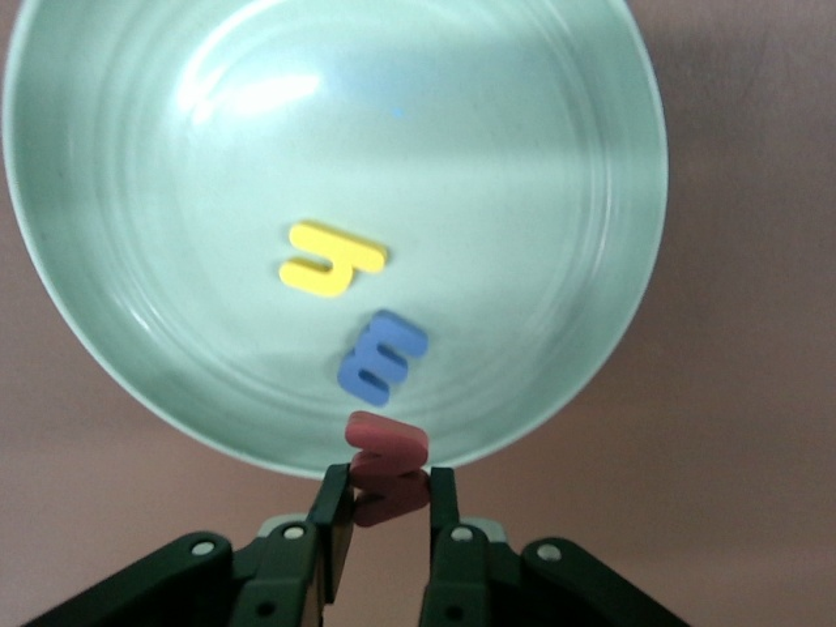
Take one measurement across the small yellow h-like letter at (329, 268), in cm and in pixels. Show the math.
Physical size ~ 2.4 cm
Edge pixels: (321, 295), (343, 231)
Apparent size = sqrt((343 - 321)**2 + (295 - 231)**2) = 68 px
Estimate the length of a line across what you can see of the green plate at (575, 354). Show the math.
Physical size ~ 19.9 cm
Edge pixels: (24, 239), (660, 239)
Apparent size = 660 - 24 = 636 px
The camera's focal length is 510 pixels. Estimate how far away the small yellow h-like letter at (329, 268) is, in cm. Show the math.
Distance = focal length * physical size / apparent size = 510 * 2.4 / 68 = 18.0 cm
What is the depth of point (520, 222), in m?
0.176
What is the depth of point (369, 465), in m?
0.141
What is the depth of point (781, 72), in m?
0.162
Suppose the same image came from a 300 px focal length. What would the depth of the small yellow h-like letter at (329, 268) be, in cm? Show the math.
Distance = focal length * physical size / apparent size = 300 * 2.4 / 68 = 10.6 cm
